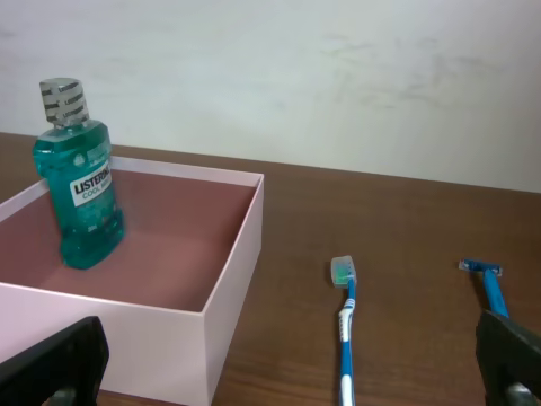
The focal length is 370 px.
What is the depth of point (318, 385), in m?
0.271
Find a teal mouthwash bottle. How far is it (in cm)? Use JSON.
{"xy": [72, 148], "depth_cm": 30.6}
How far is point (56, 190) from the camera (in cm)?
31.5
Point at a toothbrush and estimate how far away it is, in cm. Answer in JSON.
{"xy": [343, 265], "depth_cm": 37.3}
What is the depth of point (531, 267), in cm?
41.9
